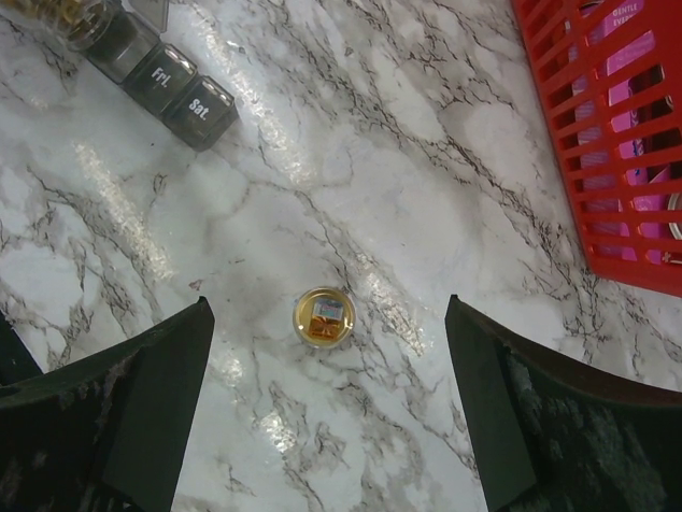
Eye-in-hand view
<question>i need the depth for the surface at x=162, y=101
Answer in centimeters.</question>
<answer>25.0 centimetres</answer>
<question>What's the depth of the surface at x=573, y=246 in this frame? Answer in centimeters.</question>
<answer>29.4 centimetres</answer>
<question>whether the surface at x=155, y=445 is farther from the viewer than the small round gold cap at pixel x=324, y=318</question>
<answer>No</answer>
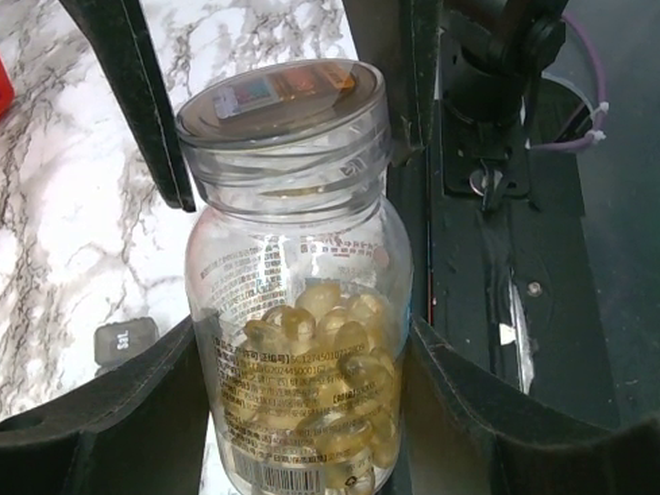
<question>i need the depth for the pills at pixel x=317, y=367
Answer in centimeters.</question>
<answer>10.7 centimetres</answer>
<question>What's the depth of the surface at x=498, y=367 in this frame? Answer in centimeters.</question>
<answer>36.4 centimetres</answer>
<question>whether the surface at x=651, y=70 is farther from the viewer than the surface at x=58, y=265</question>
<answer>Yes</answer>
